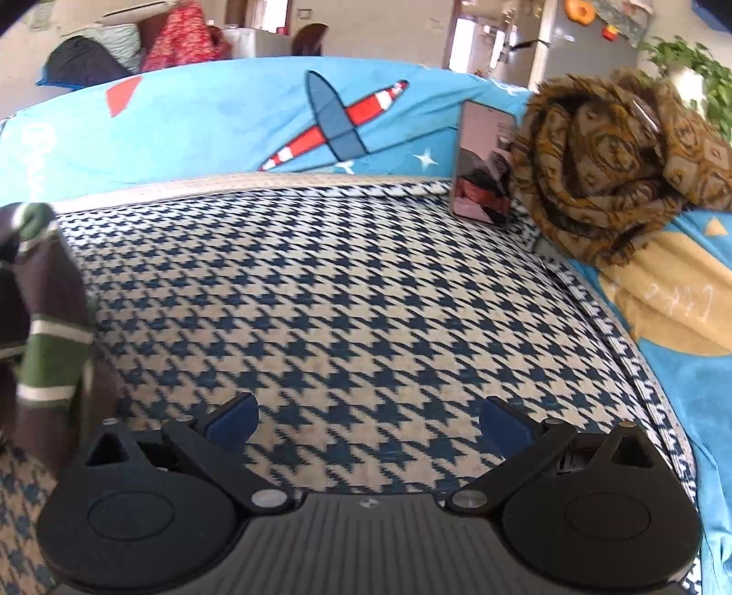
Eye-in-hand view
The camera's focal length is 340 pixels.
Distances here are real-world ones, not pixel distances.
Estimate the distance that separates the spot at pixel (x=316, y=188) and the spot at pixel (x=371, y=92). 15.0cm
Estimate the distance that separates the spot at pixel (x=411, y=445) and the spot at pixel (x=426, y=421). 1.9cm
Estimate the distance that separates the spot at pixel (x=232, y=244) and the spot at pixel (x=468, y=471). 28.0cm
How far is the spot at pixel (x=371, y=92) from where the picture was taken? 37.3cm
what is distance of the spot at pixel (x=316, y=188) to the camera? 41.0cm
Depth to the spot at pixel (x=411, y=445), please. 18.2cm
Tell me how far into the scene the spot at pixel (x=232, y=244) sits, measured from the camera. 30.7cm
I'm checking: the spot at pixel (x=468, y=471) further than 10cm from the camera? Yes
